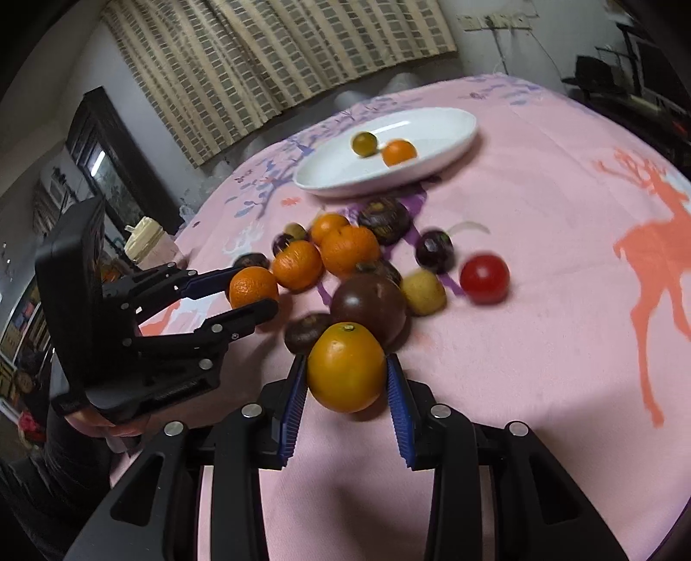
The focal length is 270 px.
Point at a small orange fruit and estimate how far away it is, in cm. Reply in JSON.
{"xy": [296, 267], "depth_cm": 20.7}
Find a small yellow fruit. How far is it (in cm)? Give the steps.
Position in the image: (423, 291)
Endpoints: (414, 272), (434, 312)
Apparent size = √((434 − 414)² + (312 − 272)²) = 45 px
True size ≈ 2.5 cm
Depth = focal length × true size / apparent size = 270 × 2.5 / 45 = 15.0 cm
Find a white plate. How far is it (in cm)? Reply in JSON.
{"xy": [440, 133], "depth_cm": 30.7}
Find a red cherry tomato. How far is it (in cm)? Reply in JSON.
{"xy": [486, 277], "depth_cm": 12.5}
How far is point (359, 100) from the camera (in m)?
0.957
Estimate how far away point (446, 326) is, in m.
0.142
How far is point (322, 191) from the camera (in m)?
0.271
